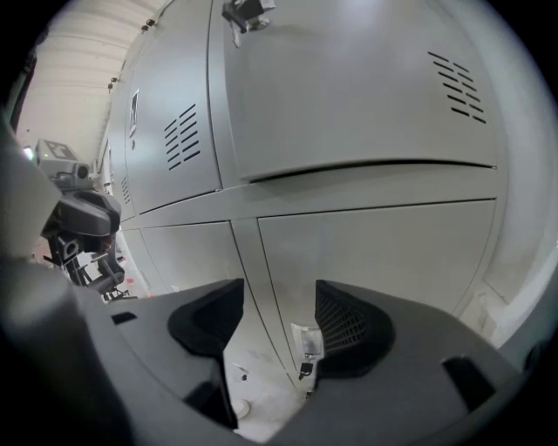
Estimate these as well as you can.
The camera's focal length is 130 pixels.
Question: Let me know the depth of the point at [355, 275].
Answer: 108 mm

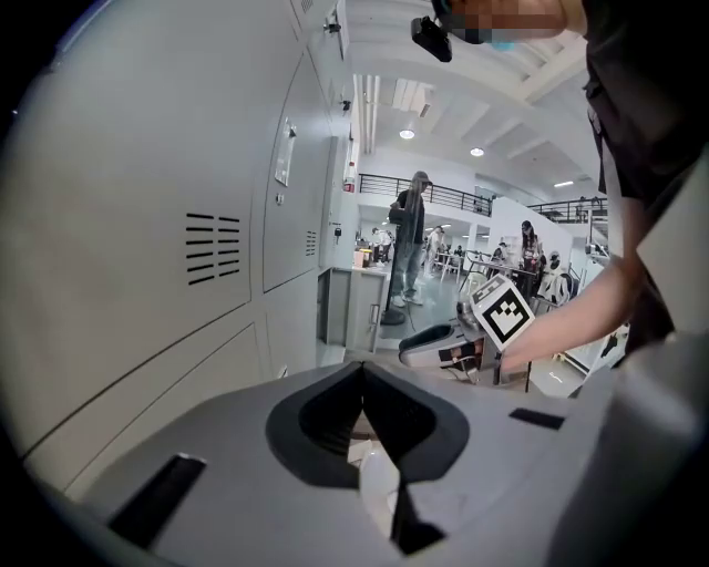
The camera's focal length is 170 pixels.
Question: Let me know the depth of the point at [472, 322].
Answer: 200 mm

